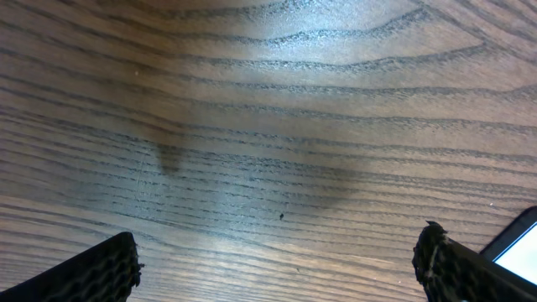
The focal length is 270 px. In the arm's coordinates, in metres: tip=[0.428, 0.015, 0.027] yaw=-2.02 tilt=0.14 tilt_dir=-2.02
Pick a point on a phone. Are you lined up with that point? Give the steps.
Phone: at (512, 250)
Spot straight below the gripper: (257, 192)
Error right in the image ≈ 0.151 m
Error up in the image ≈ -0.050 m
Image right, in the arm's axes = (cos(yaw), sin(yaw)) = (cos(-2.02), sin(-2.02)) = (-0.434, -0.901)
Image up, in the arm's axes = (-sin(yaw), cos(yaw)) = (0.901, -0.434)
Move = error right × image right + error up × image up = 0.151 × (-0.434, -0.901) + (-0.050) × (0.901, -0.434) = (-0.111, -0.114) m
Goal = tip + move = (0.428, 0.015) + (-0.111, -0.114) = (0.317, -0.099) m
Distance to move = √((-0.111)² + (-0.114)²) = 0.159 m
Lined up (within 0.02 m)? 0.159 ≥ 0.02, so no
